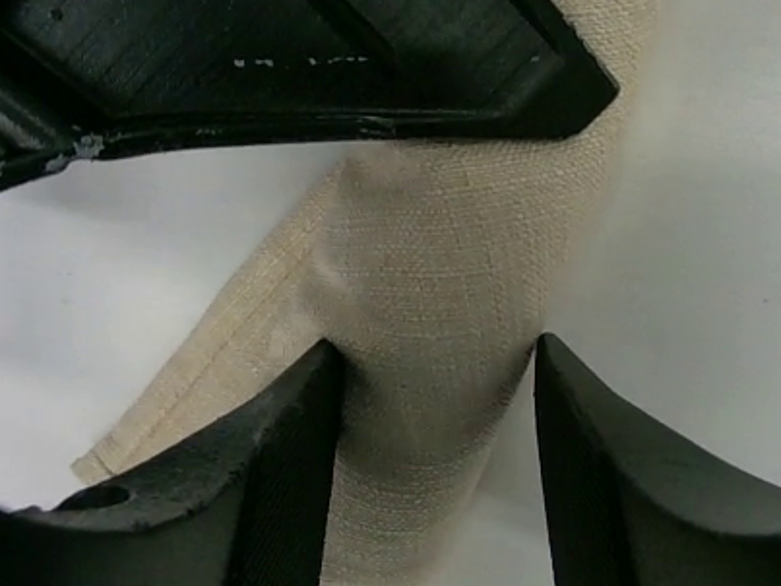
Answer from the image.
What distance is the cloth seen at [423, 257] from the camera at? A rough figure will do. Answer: Roughly 6 inches.
